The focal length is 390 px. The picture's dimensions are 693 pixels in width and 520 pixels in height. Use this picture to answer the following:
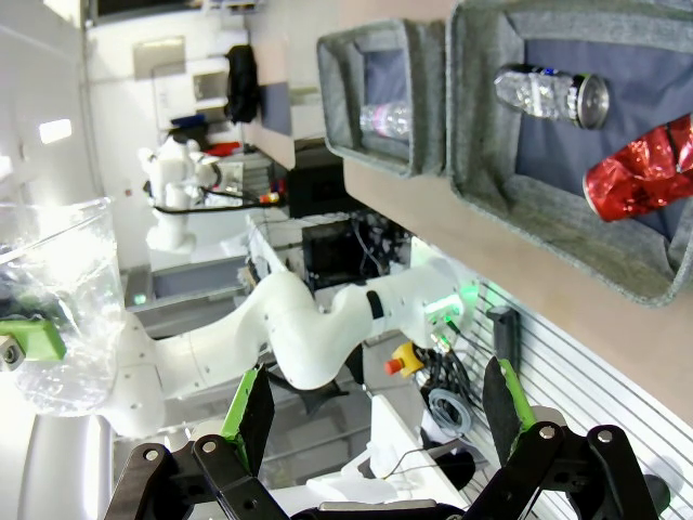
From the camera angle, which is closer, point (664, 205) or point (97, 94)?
point (664, 205)

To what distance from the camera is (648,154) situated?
226mm

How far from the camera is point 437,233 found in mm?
603

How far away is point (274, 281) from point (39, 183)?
10.814ft

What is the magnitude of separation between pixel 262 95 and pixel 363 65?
4.598 ft

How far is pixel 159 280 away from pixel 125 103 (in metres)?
2.196

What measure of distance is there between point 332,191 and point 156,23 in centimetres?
355.6

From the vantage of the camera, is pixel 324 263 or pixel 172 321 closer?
pixel 324 263

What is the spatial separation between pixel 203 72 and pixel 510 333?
4.563 meters

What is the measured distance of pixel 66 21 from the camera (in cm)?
318.7

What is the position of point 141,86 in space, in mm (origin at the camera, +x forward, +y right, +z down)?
(3836, -2370, -2112)

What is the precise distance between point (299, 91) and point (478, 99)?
1.339 m

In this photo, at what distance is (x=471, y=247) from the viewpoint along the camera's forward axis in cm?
53.5

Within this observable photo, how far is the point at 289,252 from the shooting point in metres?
3.161

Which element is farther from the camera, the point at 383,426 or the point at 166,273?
the point at 166,273

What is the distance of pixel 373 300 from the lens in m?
0.750

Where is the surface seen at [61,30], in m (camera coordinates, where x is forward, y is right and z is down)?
(3.073, -3.270, -2.729)

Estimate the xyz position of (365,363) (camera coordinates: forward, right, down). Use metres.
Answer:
(2.476, 0.121, 0.599)

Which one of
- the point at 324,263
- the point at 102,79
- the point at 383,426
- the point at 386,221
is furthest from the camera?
the point at 102,79

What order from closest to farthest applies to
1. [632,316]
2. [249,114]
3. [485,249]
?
[632,316]
[485,249]
[249,114]

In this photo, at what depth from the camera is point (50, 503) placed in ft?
5.146

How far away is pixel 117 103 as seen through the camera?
150.91 inches

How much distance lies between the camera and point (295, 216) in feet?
6.062
